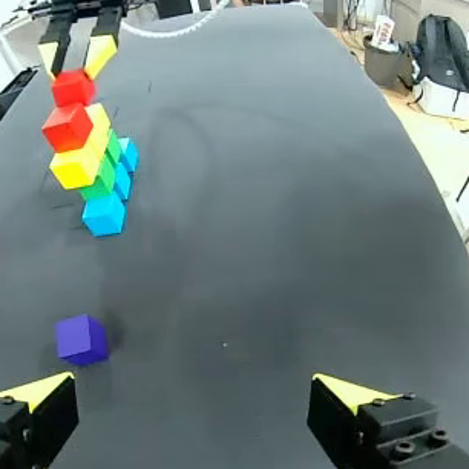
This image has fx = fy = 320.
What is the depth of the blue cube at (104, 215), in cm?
31.1
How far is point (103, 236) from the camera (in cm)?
31.5
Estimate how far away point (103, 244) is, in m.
0.310
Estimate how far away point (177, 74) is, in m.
0.463
